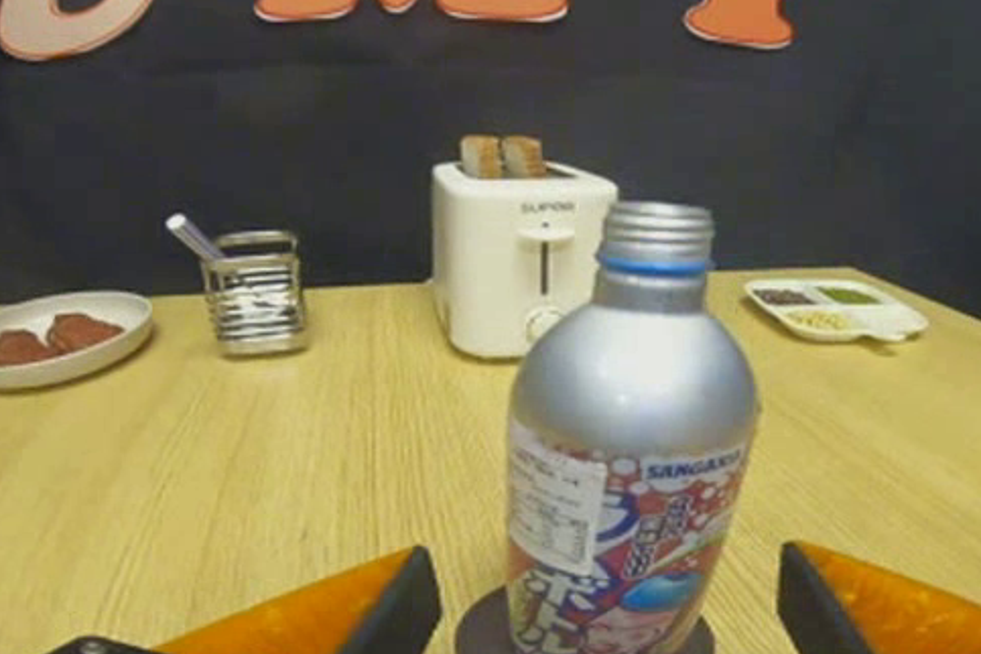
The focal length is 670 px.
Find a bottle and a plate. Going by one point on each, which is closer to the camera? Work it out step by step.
Bottle: at (630, 466), depth ≈ 15.0 cm
Plate: at (49, 340), depth ≈ 41.4 cm
Depths: 15.0 < 41.4
Answer: bottle
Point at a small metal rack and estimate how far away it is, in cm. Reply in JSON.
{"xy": [256, 291], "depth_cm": 45.3}
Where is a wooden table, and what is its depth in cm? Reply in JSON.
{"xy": [88, 486], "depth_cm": 27.6}
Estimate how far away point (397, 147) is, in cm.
67.3
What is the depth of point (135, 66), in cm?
55.0
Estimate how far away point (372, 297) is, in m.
0.62
